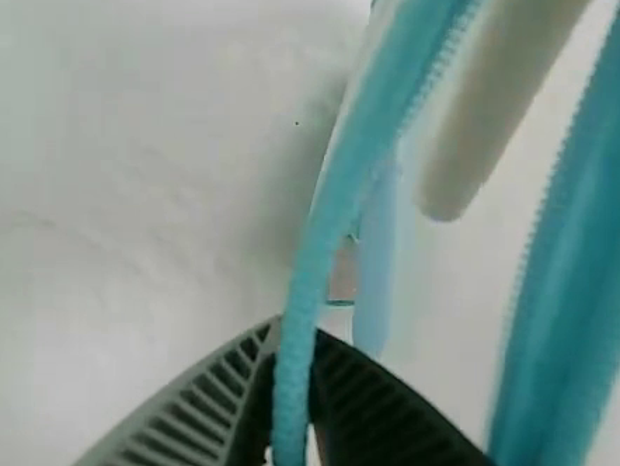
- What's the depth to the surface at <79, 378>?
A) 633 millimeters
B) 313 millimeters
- B
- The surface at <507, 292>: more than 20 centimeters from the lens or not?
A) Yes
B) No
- A
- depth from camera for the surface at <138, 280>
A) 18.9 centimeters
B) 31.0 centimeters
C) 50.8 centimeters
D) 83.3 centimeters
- B
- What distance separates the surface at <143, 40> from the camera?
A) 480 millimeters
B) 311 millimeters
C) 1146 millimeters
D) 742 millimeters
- B
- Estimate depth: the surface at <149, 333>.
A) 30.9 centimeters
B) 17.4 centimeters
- A
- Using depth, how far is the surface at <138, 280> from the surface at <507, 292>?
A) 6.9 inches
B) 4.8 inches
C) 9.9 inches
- A
